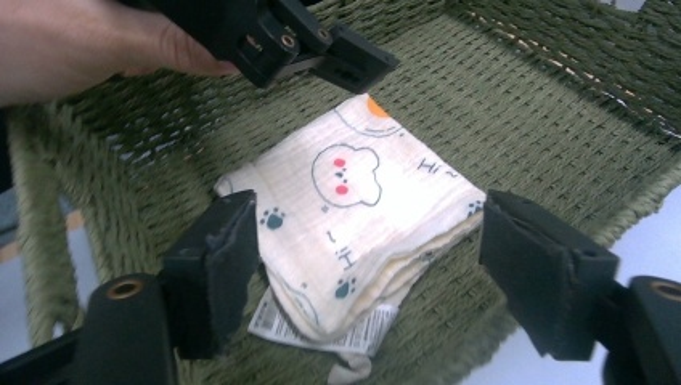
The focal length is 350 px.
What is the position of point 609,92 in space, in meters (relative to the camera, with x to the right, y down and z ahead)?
(0.226, -0.084, 0.290)

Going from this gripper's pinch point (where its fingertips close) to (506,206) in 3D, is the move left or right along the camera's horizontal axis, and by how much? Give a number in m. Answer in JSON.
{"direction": "right", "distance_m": 0.033}

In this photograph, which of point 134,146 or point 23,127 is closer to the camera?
point 23,127

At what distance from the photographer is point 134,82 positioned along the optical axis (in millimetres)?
240

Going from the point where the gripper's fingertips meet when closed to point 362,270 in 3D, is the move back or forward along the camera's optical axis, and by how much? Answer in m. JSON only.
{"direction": "forward", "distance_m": 0.087}

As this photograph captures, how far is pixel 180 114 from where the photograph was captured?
28.2cm

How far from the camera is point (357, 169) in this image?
24.8 cm

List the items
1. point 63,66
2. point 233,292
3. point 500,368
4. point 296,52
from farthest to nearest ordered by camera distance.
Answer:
point 500,368 > point 63,66 > point 296,52 > point 233,292

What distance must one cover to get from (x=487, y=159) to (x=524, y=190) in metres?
0.035

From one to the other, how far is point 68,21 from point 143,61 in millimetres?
31

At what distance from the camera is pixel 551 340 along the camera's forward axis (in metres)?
0.071

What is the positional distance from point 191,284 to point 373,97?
0.275 m

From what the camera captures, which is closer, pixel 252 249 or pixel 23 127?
pixel 252 249

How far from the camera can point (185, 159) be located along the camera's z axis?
0.291 meters

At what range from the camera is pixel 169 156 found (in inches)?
11.58

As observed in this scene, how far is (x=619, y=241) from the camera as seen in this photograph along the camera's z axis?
9.04 inches

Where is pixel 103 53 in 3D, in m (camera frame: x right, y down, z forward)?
(-0.109, -0.064, 0.160)

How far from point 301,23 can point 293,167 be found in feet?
0.425

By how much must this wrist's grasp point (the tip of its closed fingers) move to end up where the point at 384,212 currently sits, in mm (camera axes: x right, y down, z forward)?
(20, 7, 117)

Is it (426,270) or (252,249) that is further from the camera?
(426,270)

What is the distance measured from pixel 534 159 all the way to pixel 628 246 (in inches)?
3.25

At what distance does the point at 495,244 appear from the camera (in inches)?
3.57

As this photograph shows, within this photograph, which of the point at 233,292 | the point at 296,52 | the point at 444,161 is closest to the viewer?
the point at 233,292

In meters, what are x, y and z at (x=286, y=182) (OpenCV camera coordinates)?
(-0.037, -0.007, 0.242)

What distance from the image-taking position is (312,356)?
19.7cm

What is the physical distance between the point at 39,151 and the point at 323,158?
0.519ft

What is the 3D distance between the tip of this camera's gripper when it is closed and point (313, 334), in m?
0.105
